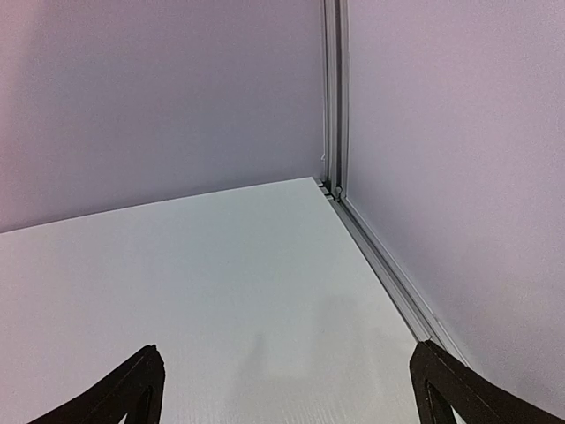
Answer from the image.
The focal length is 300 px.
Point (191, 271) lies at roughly 0.32 m from the camera.
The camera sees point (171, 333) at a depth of 0.25 m.
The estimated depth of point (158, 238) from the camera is 0.38 m.
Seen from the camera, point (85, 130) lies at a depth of 0.38 m.
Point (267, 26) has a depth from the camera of 0.38 m.
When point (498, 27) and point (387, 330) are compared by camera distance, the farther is point (387, 330).
